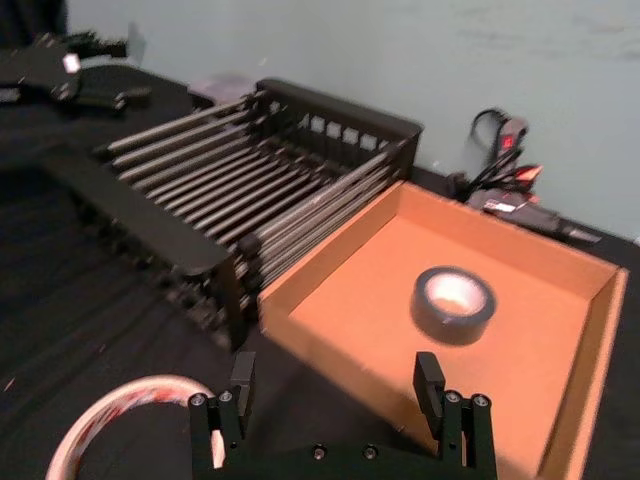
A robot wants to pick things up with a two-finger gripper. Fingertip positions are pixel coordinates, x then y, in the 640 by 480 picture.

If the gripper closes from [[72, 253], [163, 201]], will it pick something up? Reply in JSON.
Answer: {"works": true}

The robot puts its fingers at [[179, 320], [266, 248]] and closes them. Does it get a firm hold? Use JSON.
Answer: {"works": false, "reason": "off_balance"}

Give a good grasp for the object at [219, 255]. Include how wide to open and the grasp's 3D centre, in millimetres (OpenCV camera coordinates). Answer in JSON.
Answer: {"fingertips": [[72, 255], [175, 210]], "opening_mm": 78, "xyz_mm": [-144, -11, 289]}

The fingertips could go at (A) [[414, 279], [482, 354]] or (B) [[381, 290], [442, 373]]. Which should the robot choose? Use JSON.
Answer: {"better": "A", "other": "slips"}

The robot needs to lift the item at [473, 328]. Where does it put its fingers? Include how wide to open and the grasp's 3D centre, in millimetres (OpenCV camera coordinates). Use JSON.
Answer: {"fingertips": [[398, 293], [502, 333]], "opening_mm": 82, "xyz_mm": [97, 51, 304]}

